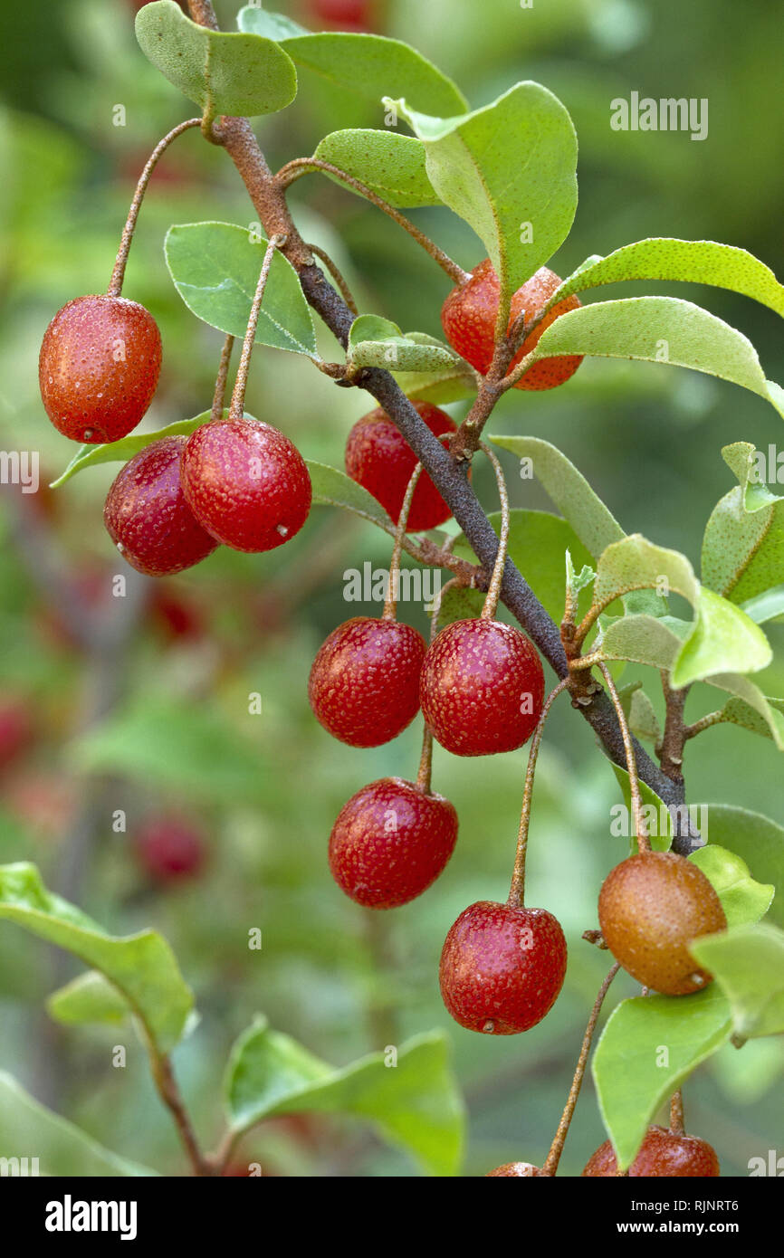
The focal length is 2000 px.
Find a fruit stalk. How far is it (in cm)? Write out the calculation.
Pixel: (528, 800)
Endpoints: (512, 906), (565, 677)
Span in pixels = √((565 - 512)² + (906 - 677)²) = 235 px
Real span ≈ 2.2 cm
Distance from the camera = focal length · real span / span in pixels = 2000 · 2.2 / 235 = 18.7 cm
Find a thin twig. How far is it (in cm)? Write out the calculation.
Pixel: (578, 1080)
Endpoints: (548, 1173), (616, 961)
Span in pixels = √((616 - 548)² + (1173 - 961)²) = 223 px
Real span ≈ 2.1 cm
Distance from the camera = focal length · real span / span in pixels = 2000 · 2.1 / 223 = 18.8 cm
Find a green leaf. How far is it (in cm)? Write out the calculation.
Pixel: (352, 1090)
Endpoints: (229, 1067), (463, 1115)
Span in pixels = √((463 - 229)² + (1115 - 1067)²) = 239 px
Real span ≈ 3.2 cm
Distance from the camera = focal length · real span / span in pixels = 2000 · 3.2 / 239 = 26.8 cm
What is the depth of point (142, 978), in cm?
24.6
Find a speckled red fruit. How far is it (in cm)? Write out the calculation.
Pixel: (99, 367)
Endpoints: (83, 441), (113, 297)
Span in pixels = √((113 - 83)² + (441 - 297)²) = 147 px
Real span ≈ 1.4 cm
Distance from the camera = focal length · real span / span in pixels = 2000 · 1.4 / 147 = 19.0 cm
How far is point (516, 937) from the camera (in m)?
0.188
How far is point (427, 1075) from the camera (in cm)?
26.1
